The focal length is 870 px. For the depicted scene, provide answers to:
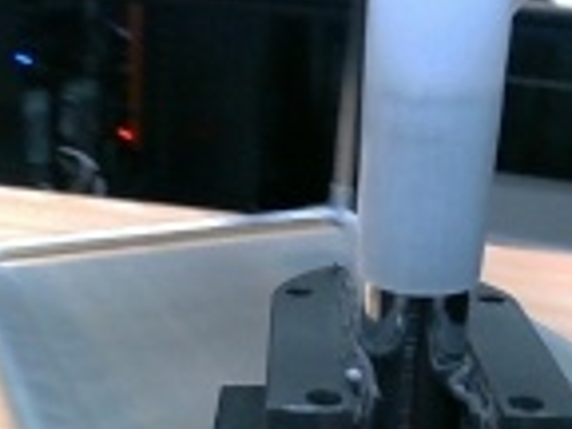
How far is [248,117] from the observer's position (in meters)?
1.796

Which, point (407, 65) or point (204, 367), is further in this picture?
point (204, 367)

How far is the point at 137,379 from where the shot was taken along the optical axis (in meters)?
0.404

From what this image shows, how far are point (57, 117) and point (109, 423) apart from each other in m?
1.721

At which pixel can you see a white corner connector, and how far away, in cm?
(438, 77), 8.0 cm

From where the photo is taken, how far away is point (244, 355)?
431mm

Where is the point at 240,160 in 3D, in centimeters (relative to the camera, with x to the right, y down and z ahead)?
(-9.3, -10.7, 183.0)

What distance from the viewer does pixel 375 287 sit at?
0.089 metres

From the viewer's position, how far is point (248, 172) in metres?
1.818

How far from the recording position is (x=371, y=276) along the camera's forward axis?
0.289ft

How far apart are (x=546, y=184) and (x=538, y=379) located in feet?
6.013

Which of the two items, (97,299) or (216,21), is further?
(216,21)

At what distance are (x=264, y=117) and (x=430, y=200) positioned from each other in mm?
1732

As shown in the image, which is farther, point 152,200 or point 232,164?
point 152,200

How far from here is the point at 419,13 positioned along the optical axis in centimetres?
7.9

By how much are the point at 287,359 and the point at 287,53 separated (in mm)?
1780

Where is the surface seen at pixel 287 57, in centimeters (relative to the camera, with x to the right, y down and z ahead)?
(0.7, -31.9, 183.5)

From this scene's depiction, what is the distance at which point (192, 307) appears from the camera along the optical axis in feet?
1.576
